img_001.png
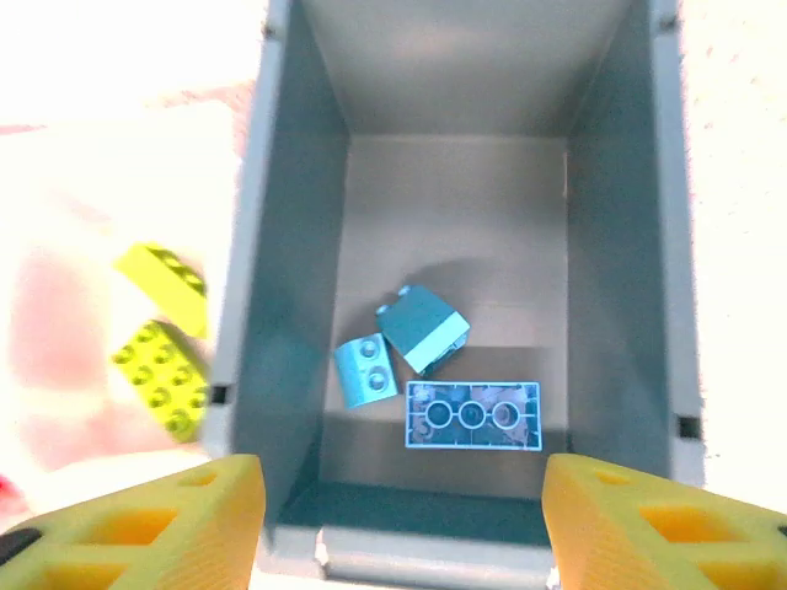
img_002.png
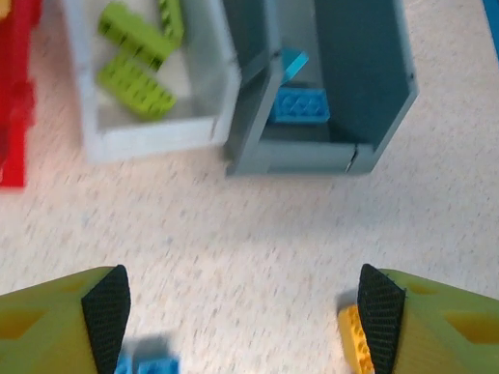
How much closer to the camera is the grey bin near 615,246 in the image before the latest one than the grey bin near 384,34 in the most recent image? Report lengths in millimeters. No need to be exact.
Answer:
163 mm
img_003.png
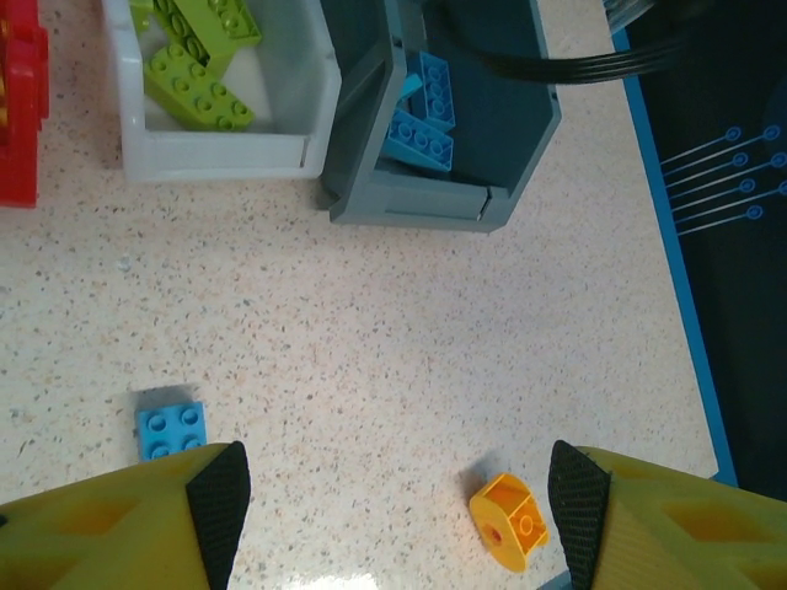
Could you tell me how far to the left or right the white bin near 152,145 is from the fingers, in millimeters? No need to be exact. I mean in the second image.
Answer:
74 mm to the left
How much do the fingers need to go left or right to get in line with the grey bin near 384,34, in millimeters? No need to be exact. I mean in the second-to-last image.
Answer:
132 mm to the right
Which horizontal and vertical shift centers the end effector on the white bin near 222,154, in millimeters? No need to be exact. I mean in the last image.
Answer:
104 mm to the left, 20 mm up
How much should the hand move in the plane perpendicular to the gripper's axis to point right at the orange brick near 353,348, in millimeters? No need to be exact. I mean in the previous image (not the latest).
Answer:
106 mm to the right, 263 mm down
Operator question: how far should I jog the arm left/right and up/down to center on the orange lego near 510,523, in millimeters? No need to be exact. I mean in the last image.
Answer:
81 mm to the right, 232 mm down
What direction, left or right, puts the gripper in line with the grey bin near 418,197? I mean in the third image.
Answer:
right
